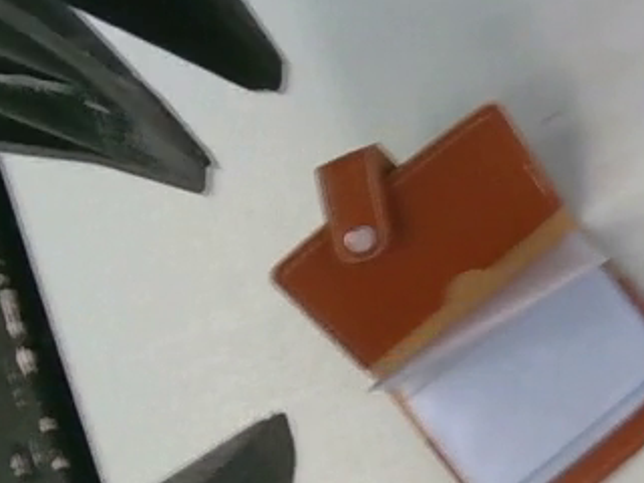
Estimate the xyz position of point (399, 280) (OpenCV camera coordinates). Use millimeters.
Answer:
(29, 14, 320)

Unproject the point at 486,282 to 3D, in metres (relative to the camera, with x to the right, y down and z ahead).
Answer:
(0.064, 0.016, 0.334)

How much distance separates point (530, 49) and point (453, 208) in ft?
0.298

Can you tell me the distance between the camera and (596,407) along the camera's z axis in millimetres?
327

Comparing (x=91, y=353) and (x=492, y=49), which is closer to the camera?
(x=492, y=49)

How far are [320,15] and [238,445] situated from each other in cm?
29.4

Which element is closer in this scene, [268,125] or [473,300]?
[473,300]

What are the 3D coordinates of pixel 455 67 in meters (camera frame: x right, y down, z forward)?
(0.057, -0.073, 0.372)

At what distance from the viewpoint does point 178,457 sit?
38.2 centimetres

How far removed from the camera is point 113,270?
0.406 metres

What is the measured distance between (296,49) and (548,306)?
15.7 cm

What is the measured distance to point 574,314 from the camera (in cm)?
33.7

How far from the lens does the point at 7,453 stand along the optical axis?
405mm

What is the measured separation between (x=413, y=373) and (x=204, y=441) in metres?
0.097

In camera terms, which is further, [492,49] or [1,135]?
[492,49]

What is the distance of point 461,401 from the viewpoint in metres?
0.343

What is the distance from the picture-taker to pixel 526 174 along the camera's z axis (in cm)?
32.0

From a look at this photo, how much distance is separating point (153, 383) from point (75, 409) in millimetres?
38

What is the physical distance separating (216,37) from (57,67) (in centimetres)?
5.0

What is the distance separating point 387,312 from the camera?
0.323m

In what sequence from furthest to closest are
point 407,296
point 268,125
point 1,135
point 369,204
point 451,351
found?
1. point 268,125
2. point 451,351
3. point 407,296
4. point 369,204
5. point 1,135

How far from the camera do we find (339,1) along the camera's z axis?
1.292ft

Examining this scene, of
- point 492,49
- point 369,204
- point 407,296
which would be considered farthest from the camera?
point 492,49
